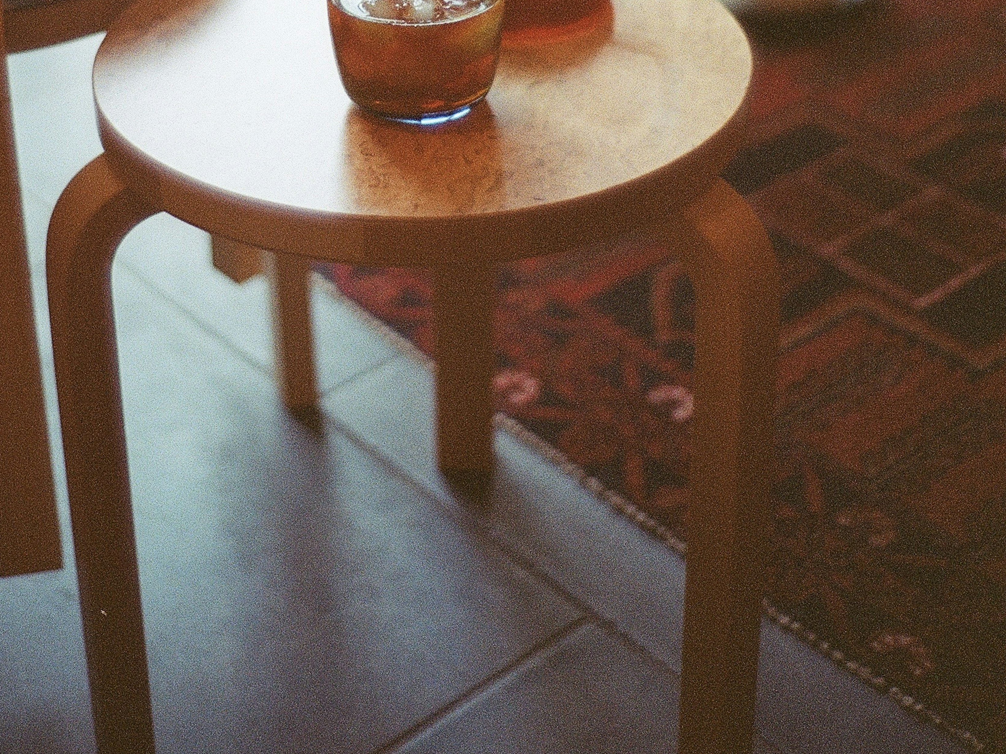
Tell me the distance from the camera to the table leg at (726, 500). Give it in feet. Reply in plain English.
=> Close to 4.4 ft.
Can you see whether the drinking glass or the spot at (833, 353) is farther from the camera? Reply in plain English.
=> I'd go with the spot at (833, 353).
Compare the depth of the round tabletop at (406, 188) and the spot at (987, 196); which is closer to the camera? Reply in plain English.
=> the round tabletop at (406, 188)
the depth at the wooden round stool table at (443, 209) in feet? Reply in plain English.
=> Looks like 4.2 ft.
